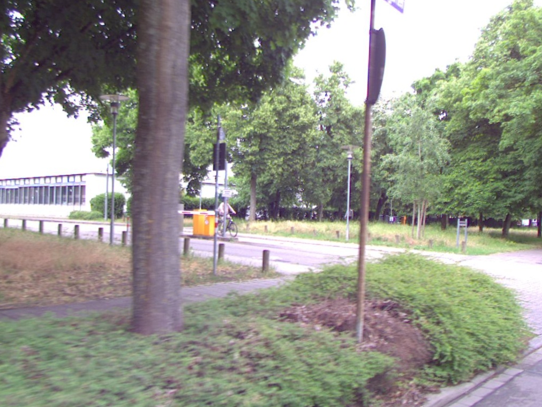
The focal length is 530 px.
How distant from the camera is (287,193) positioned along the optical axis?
47.1 m

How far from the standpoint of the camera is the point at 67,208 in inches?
1940

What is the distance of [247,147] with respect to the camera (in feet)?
100

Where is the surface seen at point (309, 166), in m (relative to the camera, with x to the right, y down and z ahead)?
(2.57, -2.41, 36.52)

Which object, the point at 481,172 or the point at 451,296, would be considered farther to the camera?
the point at 481,172

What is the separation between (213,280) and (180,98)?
6.39 meters

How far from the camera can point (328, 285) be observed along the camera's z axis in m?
6.36

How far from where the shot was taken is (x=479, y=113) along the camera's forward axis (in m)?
30.1

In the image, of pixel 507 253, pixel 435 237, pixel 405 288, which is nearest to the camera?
pixel 405 288

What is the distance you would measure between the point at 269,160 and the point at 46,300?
24.3 metres

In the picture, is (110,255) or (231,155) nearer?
(110,255)

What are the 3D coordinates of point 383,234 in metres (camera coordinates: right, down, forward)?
(5.19, 1.41, 25.15)

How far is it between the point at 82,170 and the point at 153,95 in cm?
4575

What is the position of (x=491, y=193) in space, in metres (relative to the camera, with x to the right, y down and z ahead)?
(12.00, -0.47, 29.99)

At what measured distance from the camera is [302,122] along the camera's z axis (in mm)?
31442

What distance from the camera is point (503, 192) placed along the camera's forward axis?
30.6m

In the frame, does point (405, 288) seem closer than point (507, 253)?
Yes

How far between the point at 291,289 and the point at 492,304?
88.2 inches

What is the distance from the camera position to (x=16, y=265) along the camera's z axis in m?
9.07

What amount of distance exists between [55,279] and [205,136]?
77.5ft

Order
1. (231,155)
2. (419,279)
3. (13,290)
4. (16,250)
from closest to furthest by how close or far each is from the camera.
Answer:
(419,279), (13,290), (16,250), (231,155)

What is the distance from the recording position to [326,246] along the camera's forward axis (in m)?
20.5

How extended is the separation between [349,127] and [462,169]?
8.18 metres
